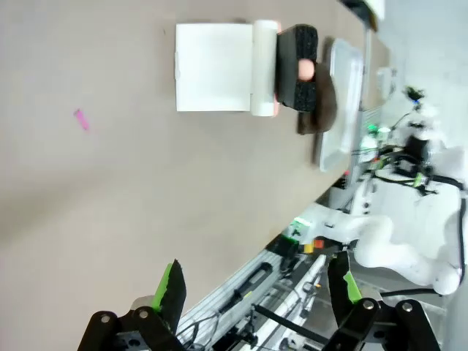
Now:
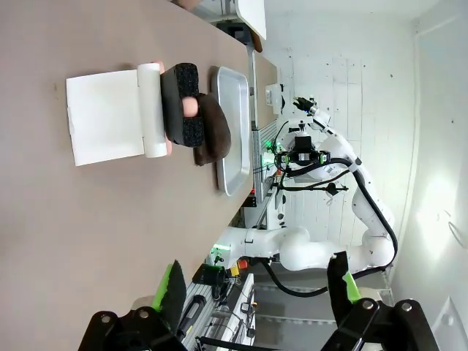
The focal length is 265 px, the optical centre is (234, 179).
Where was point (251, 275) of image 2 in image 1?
[322, 256]
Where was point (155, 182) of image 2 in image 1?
[254, 142]
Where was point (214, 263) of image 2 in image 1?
[291, 236]
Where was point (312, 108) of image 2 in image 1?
[419, 100]
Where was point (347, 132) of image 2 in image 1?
[449, 135]
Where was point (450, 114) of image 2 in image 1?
out of view
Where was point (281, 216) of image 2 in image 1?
[367, 205]
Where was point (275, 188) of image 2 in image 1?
[367, 175]
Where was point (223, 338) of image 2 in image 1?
[277, 311]
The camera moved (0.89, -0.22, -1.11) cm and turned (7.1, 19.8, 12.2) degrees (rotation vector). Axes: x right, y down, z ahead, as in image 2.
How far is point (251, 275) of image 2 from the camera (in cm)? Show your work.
In image 1: (322, 256)
Lens distortion: too large to triangulate
Estimated depth ~ 138.7 cm
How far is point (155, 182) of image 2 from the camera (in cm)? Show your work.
In image 1: (254, 142)
Lens distortion: small
Without the rotation = (254, 142) rotated by (-7.1, -19.8, -12.2) degrees = (156, 181)
Parallax in x = 156 - 155 = 1 px, too small to triangulate
Estimated depth ~ 44.0 cm
